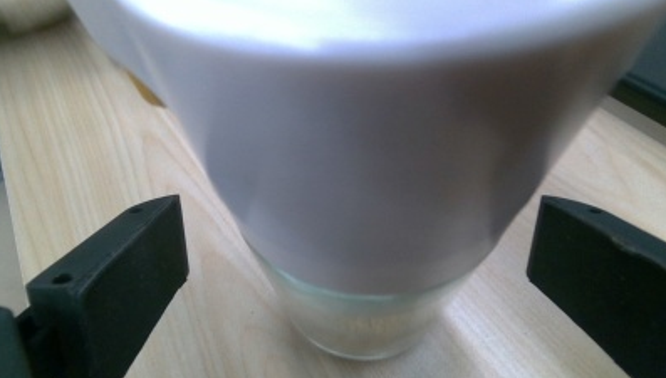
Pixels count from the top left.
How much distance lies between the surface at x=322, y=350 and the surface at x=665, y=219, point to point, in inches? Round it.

5

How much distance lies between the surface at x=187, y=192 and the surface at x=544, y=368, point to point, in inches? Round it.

6

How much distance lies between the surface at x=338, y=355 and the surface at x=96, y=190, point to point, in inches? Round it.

5

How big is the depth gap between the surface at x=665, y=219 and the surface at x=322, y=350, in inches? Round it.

1

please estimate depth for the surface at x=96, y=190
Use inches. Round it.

6

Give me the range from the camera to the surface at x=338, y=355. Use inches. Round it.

4

